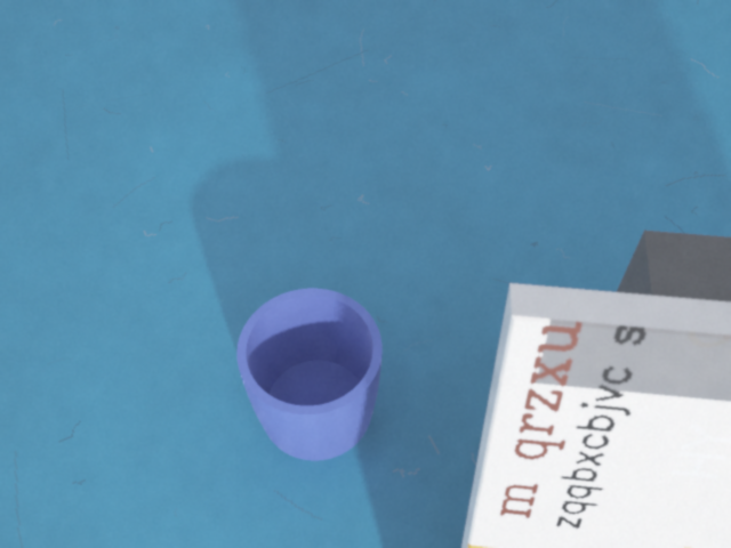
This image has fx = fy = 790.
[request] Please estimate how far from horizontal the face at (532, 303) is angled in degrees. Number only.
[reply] 16
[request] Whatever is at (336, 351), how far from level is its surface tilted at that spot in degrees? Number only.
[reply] 84
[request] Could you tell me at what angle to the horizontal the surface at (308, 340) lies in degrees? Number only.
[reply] 85
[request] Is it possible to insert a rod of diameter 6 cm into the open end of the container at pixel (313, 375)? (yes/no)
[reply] no
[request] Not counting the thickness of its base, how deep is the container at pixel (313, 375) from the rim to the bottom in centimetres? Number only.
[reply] 4
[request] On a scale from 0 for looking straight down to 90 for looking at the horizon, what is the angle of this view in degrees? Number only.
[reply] 35
